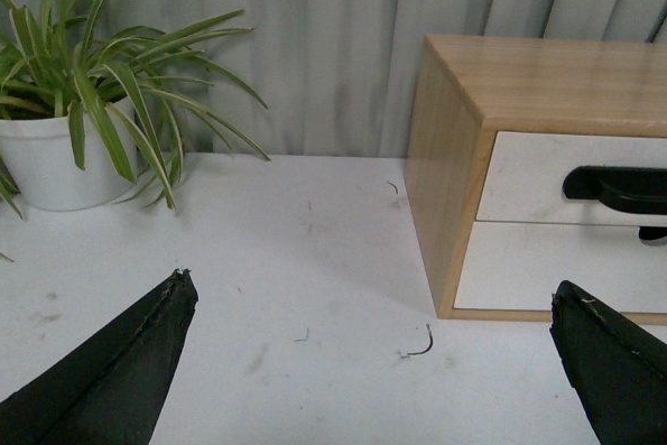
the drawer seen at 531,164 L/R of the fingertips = Right.
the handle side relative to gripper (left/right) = Right.
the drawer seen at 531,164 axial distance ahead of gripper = 22 cm.
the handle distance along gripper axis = 20 cm.
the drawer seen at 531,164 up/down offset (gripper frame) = 9 cm down.
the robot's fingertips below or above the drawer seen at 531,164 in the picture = Below.
